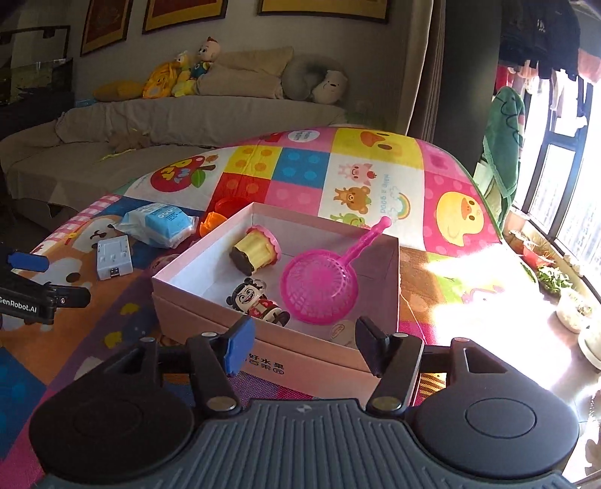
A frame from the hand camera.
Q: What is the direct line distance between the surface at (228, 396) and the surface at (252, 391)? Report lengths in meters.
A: 0.17 meters
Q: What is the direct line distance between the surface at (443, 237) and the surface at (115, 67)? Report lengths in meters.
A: 2.39 meters
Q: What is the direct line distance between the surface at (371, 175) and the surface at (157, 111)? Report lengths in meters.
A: 1.40 meters
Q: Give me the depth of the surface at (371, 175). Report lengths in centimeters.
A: 54 centimeters
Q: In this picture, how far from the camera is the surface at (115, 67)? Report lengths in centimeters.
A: 142 centimeters
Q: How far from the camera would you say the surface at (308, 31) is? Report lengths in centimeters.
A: 113 centimeters
